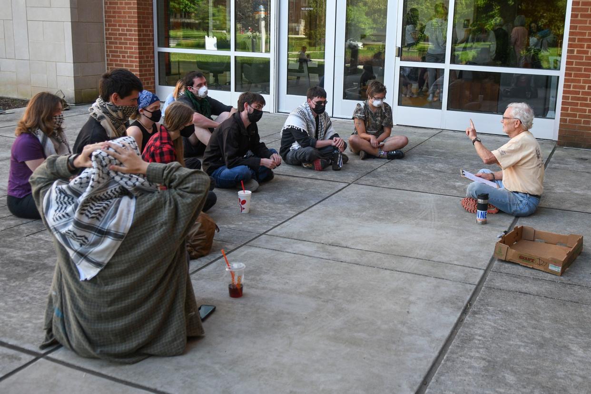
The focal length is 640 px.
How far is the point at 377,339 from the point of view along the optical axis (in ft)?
12.7

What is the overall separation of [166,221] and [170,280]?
0.37 metres

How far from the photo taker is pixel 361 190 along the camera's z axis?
7.36 m

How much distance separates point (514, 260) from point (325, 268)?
1.54m

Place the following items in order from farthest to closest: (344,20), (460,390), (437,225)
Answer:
(344,20), (437,225), (460,390)

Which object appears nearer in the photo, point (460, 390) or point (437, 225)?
point (460, 390)

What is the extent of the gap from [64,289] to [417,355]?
2.04 meters

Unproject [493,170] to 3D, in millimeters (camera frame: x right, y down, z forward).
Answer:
(2630, -350, 8469)

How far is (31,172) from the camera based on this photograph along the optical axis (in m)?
5.83

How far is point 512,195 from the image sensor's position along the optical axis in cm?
634

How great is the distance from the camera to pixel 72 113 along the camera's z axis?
12.2 m

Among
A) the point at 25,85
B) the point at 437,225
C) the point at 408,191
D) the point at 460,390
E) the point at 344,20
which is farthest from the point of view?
the point at 25,85

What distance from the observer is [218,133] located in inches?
280

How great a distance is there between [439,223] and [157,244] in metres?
3.48

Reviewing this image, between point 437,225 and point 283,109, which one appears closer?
point 437,225

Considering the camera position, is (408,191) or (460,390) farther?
(408,191)

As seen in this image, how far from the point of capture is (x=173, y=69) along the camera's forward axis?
13.5m

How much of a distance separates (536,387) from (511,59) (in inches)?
307

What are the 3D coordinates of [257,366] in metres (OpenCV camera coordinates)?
(-0.21, 0.94, 3.53)

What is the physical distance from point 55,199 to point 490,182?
4.54m

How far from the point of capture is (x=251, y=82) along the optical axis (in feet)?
41.2

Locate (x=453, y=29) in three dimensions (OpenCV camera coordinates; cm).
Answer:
(259, -274, 1044)

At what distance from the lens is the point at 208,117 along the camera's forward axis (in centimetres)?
873
